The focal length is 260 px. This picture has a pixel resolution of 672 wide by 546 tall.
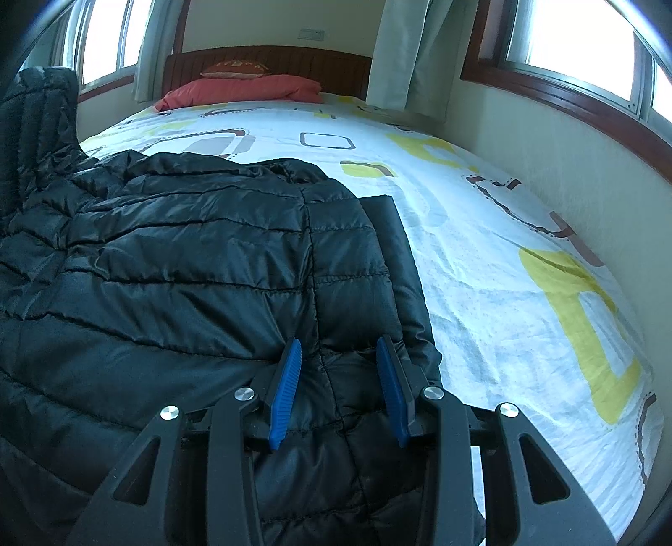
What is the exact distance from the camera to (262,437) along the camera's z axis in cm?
6.1

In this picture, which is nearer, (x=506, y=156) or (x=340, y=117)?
(x=506, y=156)

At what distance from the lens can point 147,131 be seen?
51.3cm

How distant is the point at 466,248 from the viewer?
0.814 ft

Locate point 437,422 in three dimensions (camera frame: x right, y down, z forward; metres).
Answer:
(0.029, 0.040, 0.064)

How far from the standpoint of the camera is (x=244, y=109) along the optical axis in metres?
0.712

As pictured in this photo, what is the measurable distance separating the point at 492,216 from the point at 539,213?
7.15 inches

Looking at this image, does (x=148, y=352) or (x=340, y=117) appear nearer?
(x=148, y=352)

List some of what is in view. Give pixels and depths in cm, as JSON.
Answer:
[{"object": "black quilted puffer jacket", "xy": [189, 261], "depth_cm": 12.7}, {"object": "patterned bedspread", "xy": [483, 261], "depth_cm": 23.7}, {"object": "wooden headboard", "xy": [269, 63], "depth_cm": 115.2}]

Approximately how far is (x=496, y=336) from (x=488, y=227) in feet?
0.624

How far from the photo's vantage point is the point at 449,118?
717mm

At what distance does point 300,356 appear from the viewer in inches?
4.44

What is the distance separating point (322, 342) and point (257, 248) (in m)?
0.062

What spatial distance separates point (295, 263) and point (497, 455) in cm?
12.5

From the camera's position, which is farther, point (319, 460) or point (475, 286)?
point (475, 286)

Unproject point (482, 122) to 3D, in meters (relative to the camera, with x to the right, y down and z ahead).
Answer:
(0.441, -0.492, 0.598)

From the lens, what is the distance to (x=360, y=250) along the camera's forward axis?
14.7 centimetres

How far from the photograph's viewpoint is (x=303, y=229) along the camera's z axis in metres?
0.153
